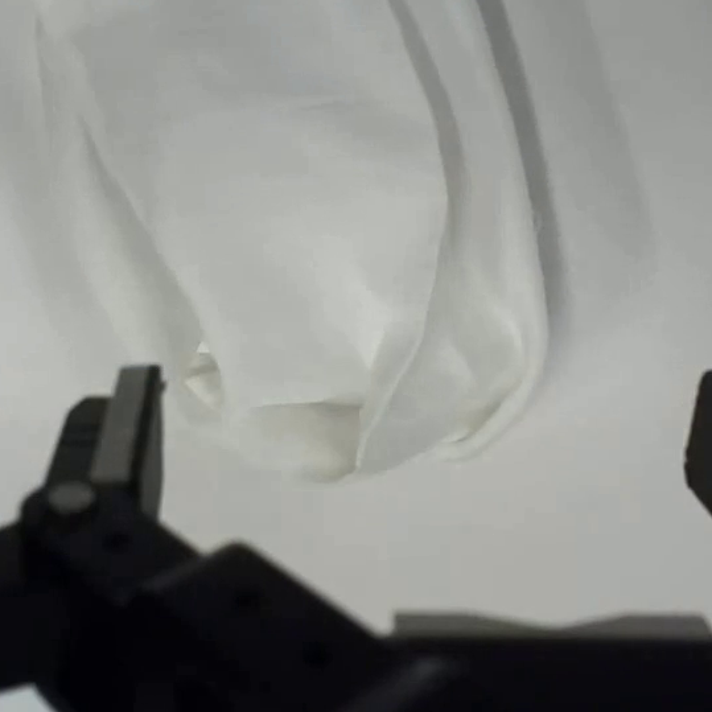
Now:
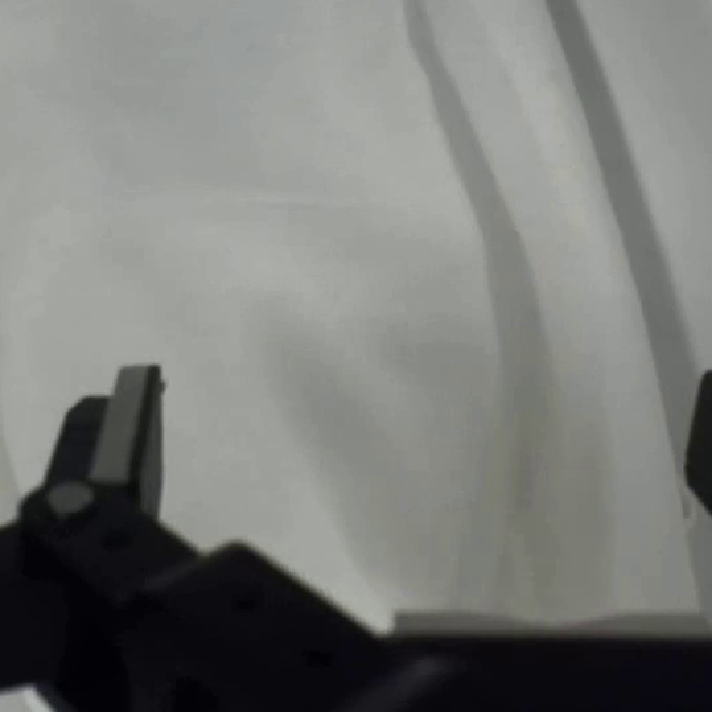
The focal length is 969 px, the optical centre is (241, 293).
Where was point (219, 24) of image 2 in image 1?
out of view
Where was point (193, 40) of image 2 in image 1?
out of view
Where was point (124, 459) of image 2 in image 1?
on the gripper
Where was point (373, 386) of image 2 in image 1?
[381, 199]
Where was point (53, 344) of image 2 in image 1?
[190, 194]
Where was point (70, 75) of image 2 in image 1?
[158, 14]
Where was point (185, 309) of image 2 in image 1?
[269, 167]
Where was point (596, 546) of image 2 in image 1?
[496, 259]
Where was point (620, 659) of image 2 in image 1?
on the gripper
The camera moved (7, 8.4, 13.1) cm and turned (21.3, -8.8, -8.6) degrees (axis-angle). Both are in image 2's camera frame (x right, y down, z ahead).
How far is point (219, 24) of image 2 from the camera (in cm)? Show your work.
Same point in image 1: out of view, so can't triangulate
Estimated depth ≈ 21.7 cm
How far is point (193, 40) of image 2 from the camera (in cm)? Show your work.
Same point in image 1: out of view, so can't triangulate
Estimated depth ≈ 21.8 cm
